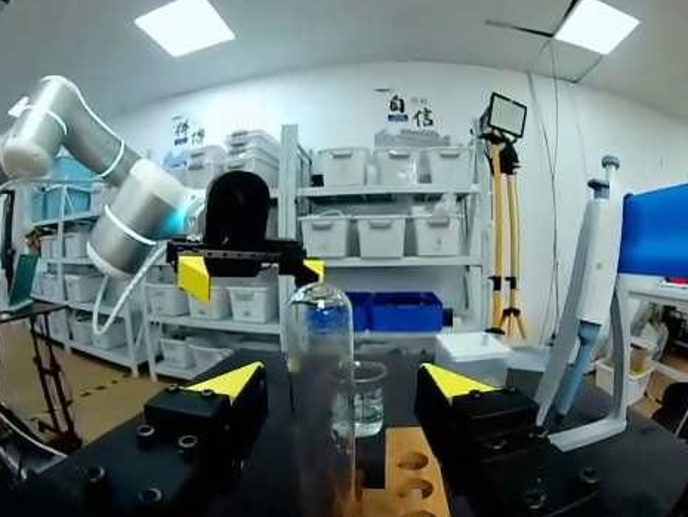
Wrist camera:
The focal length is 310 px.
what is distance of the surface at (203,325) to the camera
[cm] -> 191.2 centimeters
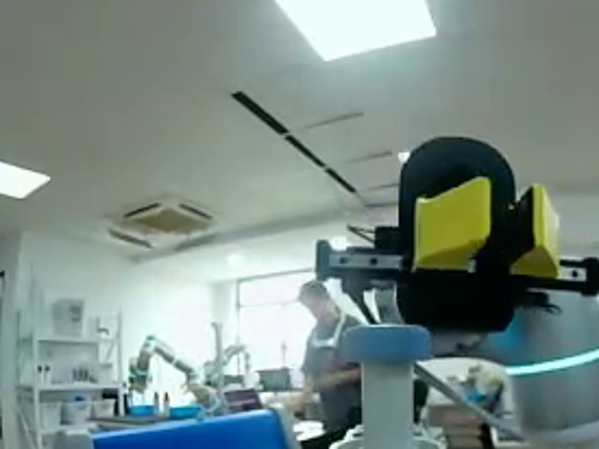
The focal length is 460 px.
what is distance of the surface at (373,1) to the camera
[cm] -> 187.4 centimeters
